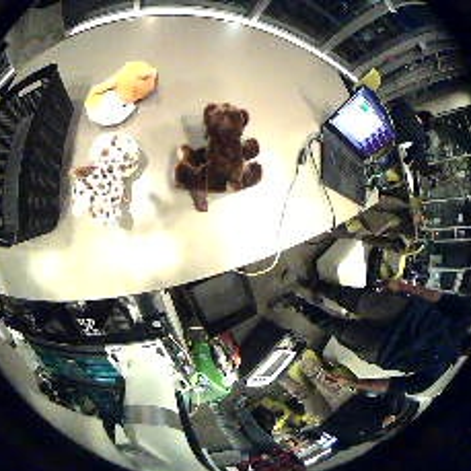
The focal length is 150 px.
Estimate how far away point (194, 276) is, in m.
0.32
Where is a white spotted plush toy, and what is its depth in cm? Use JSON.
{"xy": [105, 179], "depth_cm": 20.7}
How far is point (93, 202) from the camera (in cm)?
19.3
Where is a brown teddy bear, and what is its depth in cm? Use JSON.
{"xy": [219, 151], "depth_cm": 27.1}
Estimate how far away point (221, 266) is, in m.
0.34
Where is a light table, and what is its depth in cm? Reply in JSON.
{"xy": [270, 83], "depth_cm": 44.4}
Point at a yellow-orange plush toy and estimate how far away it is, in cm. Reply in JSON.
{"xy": [122, 91], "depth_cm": 22.6}
